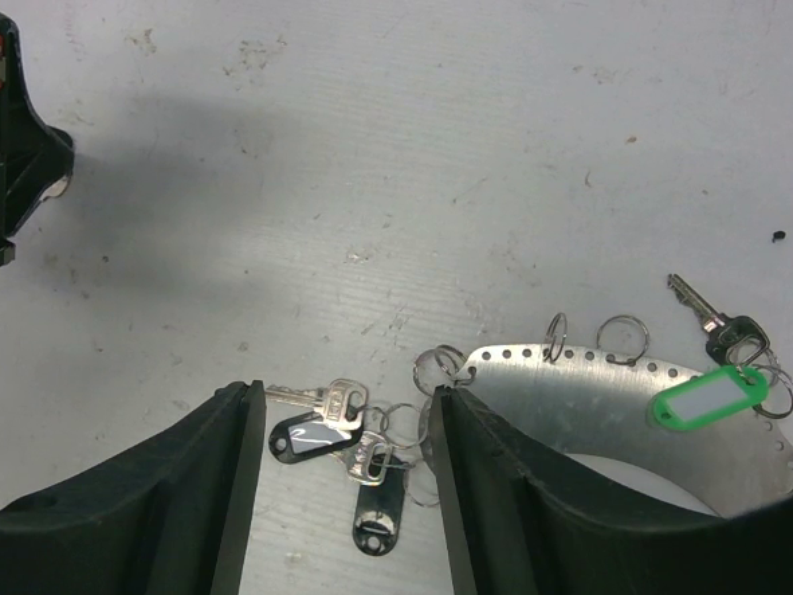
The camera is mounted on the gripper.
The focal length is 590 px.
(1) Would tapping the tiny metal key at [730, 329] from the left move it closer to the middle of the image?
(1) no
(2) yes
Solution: 1
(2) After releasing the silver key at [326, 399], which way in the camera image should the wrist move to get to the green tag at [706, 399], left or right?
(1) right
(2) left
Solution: 1
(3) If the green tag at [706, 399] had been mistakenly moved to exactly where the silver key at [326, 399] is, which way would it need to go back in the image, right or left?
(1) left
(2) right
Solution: 2
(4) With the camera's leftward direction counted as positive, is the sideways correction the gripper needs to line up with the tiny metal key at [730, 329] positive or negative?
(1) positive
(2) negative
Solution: 2
